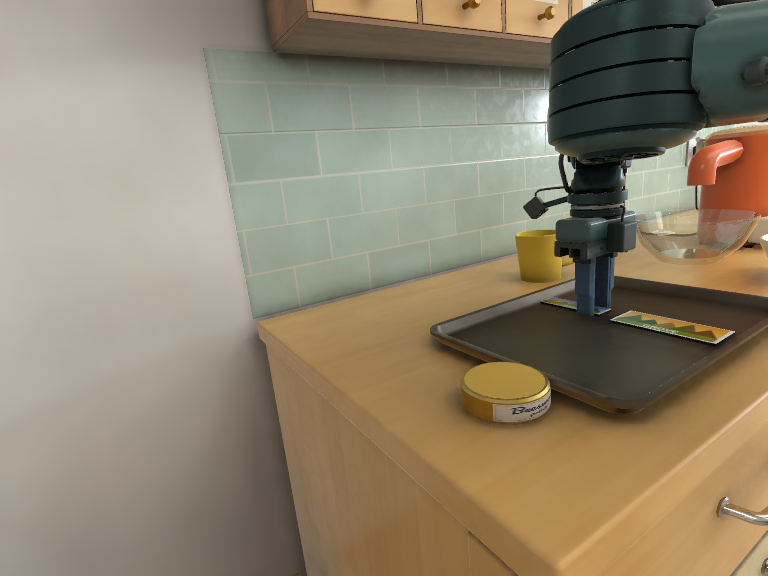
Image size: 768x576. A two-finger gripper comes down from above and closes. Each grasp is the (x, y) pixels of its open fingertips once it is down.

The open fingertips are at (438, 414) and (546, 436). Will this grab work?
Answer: No

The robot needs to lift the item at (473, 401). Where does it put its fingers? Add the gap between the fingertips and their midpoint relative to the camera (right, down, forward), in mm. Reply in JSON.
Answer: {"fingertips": [[455, 395], [556, 399]], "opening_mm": 90, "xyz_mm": [111, 101, 394]}

